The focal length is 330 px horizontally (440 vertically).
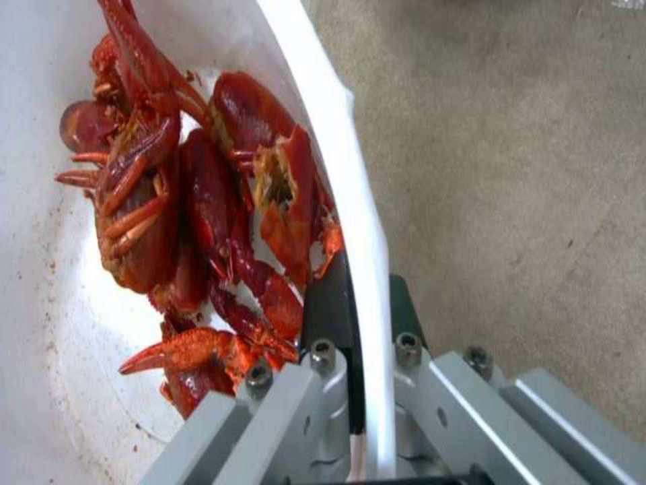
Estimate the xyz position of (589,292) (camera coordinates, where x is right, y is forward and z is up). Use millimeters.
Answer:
(454, 563, -61)

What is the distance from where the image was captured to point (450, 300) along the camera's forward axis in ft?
2.24

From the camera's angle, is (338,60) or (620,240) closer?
(620,240)

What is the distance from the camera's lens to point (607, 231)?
549 mm

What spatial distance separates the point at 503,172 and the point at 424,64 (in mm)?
227

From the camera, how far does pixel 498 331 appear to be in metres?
0.64

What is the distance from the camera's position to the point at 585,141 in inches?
21.59

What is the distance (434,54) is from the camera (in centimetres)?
66.2

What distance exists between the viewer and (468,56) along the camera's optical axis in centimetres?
63.4

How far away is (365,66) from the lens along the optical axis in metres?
0.72

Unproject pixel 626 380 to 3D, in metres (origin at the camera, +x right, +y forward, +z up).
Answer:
(0.496, 0.541, -0.167)

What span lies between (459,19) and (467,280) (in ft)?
1.27

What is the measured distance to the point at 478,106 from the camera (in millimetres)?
631

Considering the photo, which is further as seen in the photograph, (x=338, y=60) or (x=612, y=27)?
(x=338, y=60)

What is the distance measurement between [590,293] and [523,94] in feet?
0.93

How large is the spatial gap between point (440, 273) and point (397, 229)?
0.12 m

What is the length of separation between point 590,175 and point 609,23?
0.19m

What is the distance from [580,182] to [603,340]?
204 millimetres

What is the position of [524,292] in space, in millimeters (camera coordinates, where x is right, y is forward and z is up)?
(374, 614, -66)

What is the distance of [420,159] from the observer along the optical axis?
0.69 m
